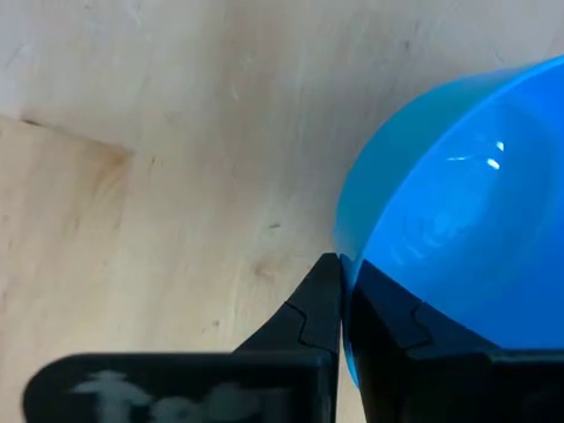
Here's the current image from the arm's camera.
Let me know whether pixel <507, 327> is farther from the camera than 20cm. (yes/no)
no
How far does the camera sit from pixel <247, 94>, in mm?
Looks like 128mm.
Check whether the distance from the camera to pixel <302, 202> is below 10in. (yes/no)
yes
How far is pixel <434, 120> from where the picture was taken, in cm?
The camera is 8.5cm from pixel <434, 120>.
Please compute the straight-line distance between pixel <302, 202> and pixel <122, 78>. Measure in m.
Just about 0.072m.
